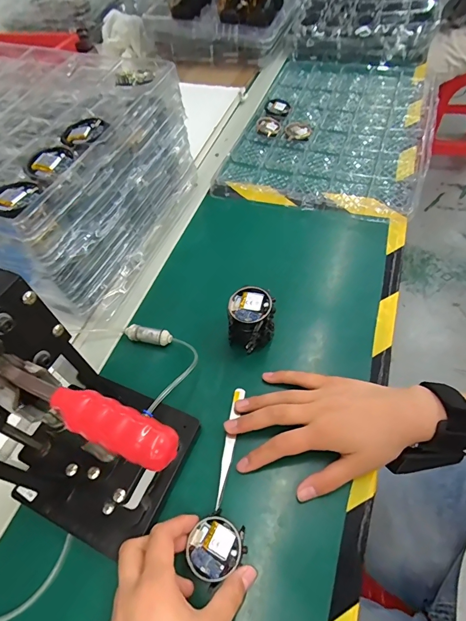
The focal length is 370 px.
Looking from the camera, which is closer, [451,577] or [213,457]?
[213,457]

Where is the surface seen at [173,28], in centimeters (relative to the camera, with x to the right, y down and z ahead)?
(-13.4, -63.2, 82.2)

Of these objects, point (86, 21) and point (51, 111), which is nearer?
point (51, 111)

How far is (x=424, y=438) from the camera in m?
0.318

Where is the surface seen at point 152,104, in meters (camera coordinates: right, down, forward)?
(-0.097, -0.250, 0.447)

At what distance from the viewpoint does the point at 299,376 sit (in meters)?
0.379

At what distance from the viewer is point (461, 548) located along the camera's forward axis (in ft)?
1.418

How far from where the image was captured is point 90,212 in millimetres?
383

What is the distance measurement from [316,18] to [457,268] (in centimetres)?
96.0

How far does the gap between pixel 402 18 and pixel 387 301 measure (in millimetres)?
753

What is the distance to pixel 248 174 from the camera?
60.8 cm

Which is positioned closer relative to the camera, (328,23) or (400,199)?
(400,199)

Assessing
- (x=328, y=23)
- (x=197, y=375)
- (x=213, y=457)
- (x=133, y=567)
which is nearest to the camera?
(x=133, y=567)

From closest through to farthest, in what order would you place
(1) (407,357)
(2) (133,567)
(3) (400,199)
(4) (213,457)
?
(2) (133,567), (4) (213,457), (3) (400,199), (1) (407,357)

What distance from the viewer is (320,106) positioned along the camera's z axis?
2.367 ft

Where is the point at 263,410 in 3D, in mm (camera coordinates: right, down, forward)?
(29, 95, 347)

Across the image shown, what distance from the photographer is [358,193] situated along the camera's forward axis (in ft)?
1.852

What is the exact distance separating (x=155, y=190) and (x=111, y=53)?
0.653 m

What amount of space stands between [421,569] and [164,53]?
1104mm

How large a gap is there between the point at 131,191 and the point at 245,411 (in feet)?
0.924

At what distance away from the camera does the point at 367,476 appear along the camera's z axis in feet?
1.075

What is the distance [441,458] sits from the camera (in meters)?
0.337

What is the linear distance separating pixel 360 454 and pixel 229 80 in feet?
2.896
